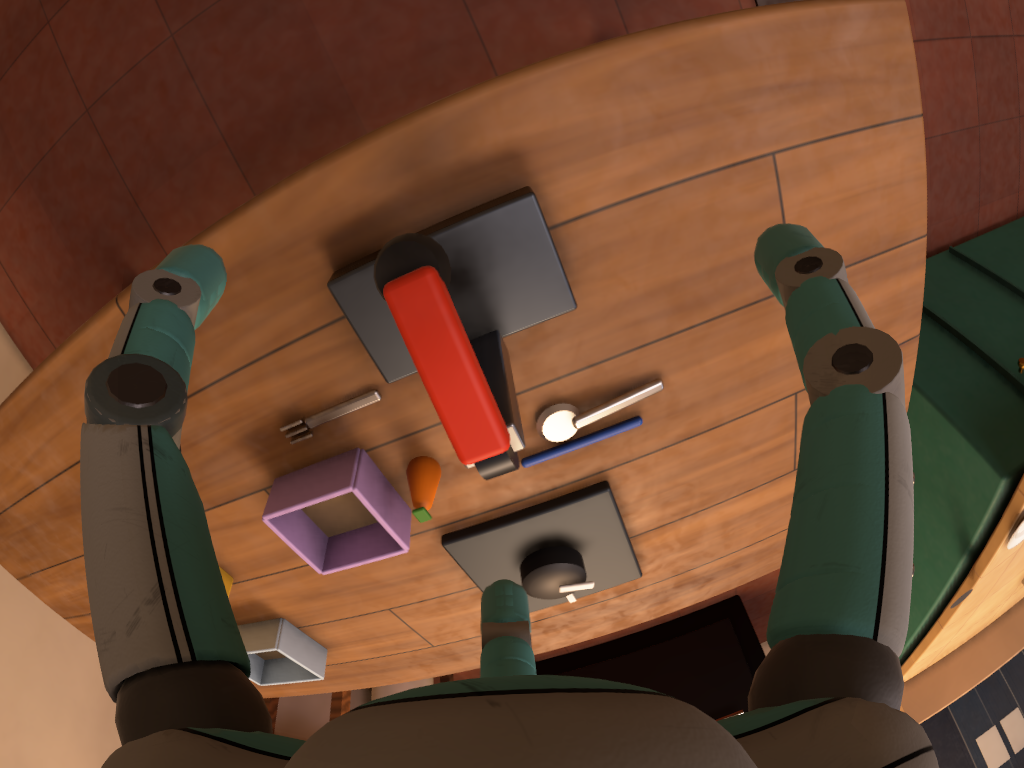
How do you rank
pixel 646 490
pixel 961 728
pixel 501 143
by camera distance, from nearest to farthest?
pixel 501 143
pixel 646 490
pixel 961 728

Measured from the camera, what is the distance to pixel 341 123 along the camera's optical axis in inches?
36.58

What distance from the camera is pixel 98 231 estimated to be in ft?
3.119

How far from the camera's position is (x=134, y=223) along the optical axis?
963mm

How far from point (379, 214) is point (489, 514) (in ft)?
1.001

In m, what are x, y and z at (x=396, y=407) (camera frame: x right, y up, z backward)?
(-0.095, -0.019, -0.404)

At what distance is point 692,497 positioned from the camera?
0.508 m

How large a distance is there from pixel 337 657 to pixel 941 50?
6.778ft

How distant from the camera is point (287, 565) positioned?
1.680 feet

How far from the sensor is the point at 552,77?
0.275 meters

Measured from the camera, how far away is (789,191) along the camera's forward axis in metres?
0.328

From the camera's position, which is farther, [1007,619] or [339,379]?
[1007,619]

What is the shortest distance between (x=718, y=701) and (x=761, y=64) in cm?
234.4

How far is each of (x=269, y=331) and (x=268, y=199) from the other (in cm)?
10.3

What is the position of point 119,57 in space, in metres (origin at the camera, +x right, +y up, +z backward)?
(-0.907, 0.755, -0.729)

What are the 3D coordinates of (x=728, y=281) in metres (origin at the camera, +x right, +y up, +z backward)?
(0.172, 0.081, -0.368)

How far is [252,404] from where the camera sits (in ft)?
1.271

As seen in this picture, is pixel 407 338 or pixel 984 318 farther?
pixel 984 318

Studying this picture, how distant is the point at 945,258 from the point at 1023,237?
41.4 centimetres

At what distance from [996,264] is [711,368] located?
1.498 metres

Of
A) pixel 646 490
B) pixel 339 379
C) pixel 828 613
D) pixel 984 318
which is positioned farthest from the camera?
pixel 984 318

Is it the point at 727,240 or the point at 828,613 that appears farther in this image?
the point at 727,240

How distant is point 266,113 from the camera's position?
888 millimetres
